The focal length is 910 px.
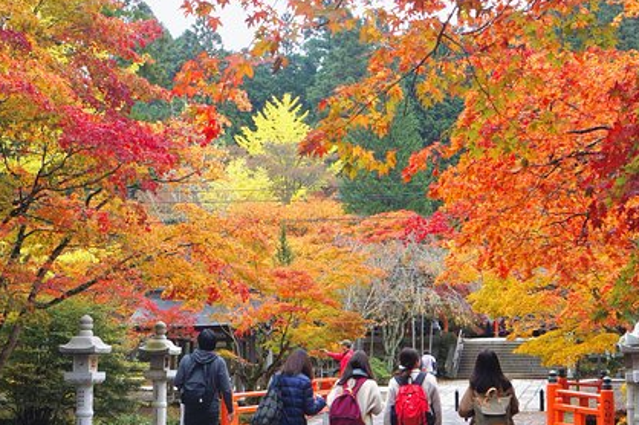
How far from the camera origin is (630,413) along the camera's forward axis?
11870 millimetres

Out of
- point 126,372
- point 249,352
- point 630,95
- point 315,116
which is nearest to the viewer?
point 630,95

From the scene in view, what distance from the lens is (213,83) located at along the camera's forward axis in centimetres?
625

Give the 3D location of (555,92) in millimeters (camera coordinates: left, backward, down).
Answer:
(-2495, -9508, -1269)

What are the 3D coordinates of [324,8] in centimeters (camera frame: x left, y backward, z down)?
(-4, -574, -128)

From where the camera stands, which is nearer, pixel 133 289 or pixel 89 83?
pixel 89 83

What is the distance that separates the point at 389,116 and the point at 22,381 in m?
11.8

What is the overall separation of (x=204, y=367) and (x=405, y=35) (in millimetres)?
4515

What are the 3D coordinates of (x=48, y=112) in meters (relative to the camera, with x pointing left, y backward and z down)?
(3.12, -10.75, -1.15)

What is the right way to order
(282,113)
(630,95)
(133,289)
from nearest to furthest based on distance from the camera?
(630,95) < (133,289) < (282,113)

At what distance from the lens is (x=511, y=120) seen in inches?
278

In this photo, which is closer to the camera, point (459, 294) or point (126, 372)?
point (126, 372)

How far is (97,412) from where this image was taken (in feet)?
55.5

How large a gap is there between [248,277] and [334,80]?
121 ft

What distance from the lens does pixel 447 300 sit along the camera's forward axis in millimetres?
29719

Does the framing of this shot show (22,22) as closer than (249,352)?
Yes

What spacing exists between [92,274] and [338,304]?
859 cm

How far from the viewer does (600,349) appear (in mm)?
18280

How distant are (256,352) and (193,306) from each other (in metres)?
13.4

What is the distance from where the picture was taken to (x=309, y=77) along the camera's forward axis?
2334 inches

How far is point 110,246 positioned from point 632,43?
87.2ft

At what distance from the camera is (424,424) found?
7752 millimetres

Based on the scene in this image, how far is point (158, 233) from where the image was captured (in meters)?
13.2
